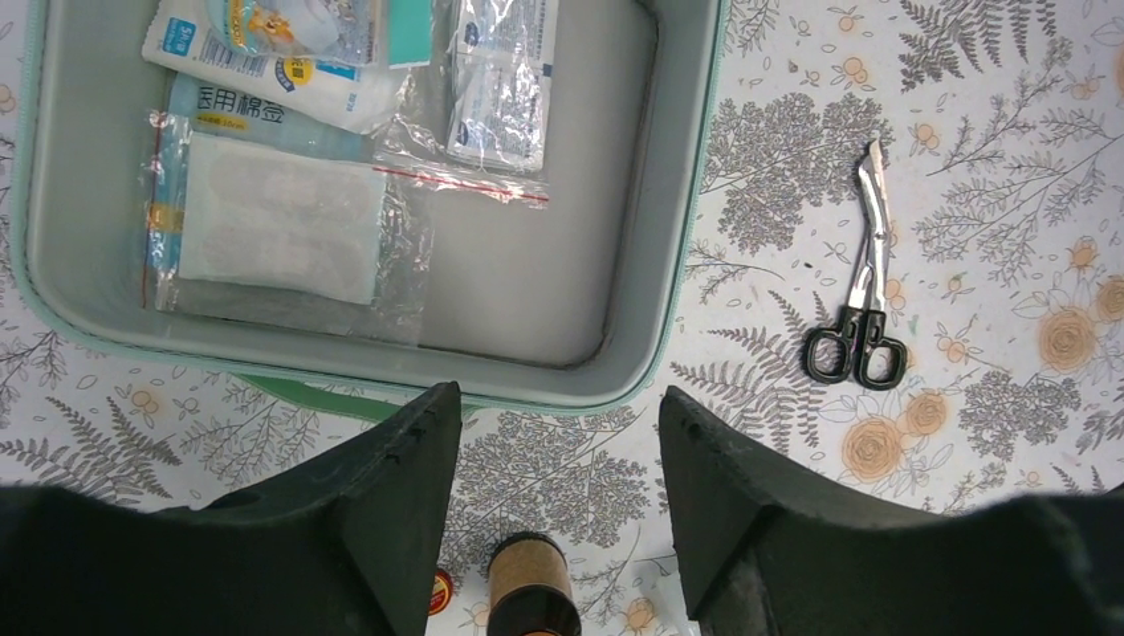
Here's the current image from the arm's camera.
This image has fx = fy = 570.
viewer distance to the brown bottle: 0.28 meters
the white gauze pack located at (282, 228) - width: 0.06 meters
the white gauze pack located at (282, 228) maximum length: 0.09 meters
distance the medicine kit located at (365, 206) to the brown bottle located at (528, 577): 0.20 meters
lens-to-medicine kit distance: 0.27 meters
